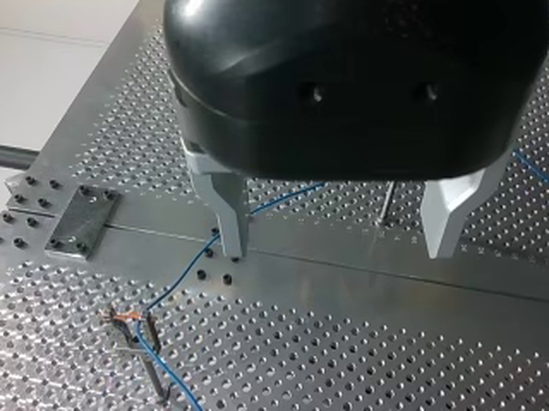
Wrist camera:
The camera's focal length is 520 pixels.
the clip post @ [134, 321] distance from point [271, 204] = 11.3 in
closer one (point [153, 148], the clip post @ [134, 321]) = the clip post @ [134, 321]
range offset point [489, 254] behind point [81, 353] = 3.3 in
